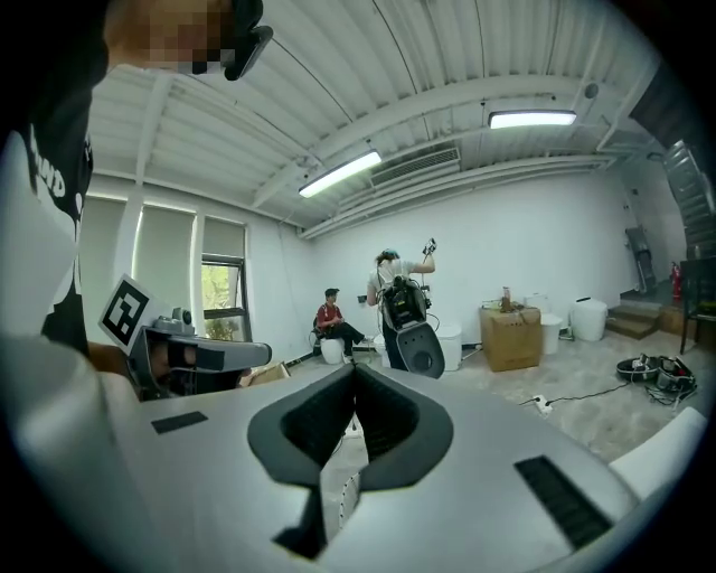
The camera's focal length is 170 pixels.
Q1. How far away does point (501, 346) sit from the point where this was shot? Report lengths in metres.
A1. roughly 1.435 m

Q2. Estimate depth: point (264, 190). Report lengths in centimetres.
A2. roughly 208.3 cm

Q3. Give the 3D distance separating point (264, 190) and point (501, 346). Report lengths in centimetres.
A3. roughly 357.8 cm

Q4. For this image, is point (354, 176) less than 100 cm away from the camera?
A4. no

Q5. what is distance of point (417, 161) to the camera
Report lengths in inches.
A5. roughly 72.8 in

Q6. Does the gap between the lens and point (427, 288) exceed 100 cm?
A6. yes

